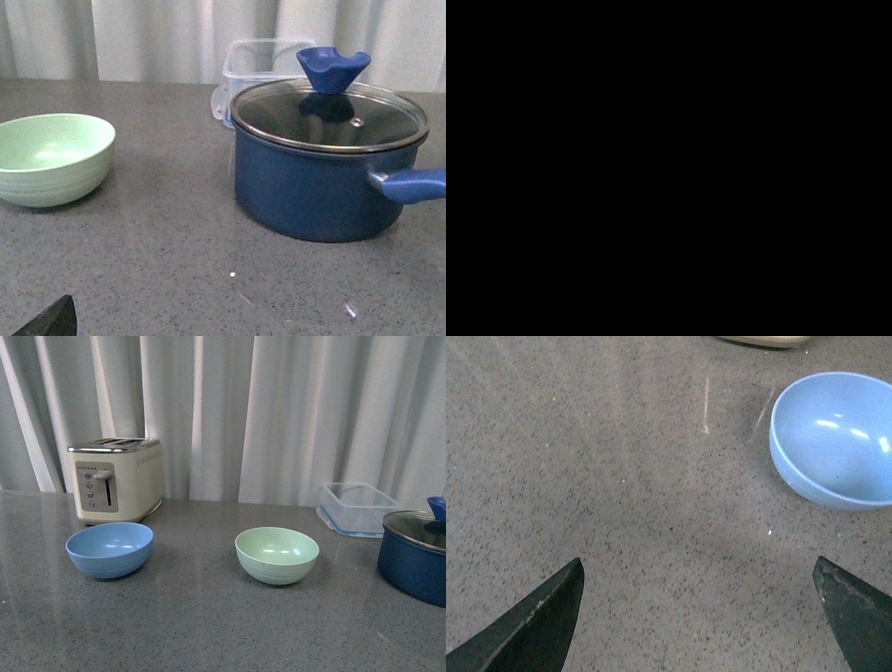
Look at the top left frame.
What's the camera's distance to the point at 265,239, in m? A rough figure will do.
0.39 meters.

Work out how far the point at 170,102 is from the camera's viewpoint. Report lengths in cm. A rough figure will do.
71 centimeters.

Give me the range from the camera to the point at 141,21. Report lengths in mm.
762 millimeters.

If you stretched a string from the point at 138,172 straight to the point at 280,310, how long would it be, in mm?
244 millimeters.

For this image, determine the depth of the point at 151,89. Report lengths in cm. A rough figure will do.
76 centimeters.

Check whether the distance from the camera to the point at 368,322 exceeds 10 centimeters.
Yep.

